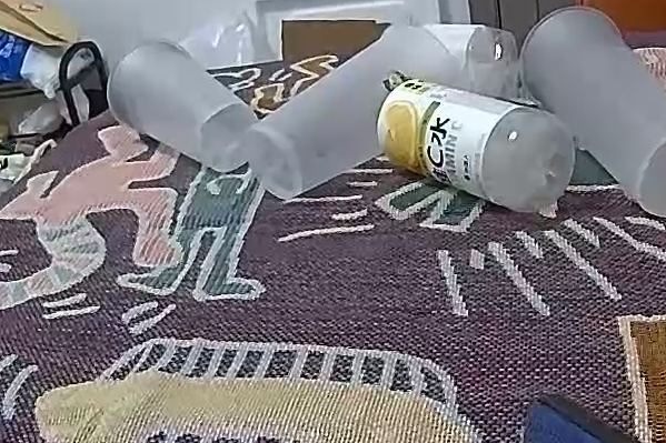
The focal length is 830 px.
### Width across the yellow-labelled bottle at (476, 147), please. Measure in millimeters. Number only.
60

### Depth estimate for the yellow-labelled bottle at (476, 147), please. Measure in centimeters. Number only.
47.9

